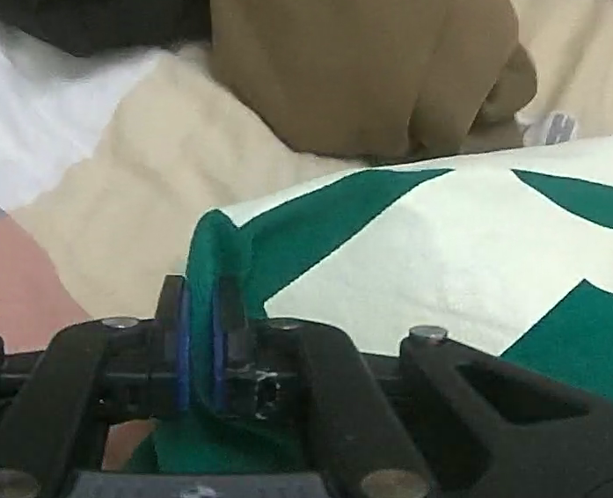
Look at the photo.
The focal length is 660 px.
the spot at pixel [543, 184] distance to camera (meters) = 0.21
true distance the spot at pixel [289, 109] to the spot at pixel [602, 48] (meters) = 0.24
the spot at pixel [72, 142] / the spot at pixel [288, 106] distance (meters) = 0.08
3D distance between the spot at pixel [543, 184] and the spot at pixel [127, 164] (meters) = 0.14
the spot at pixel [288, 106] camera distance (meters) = 0.25
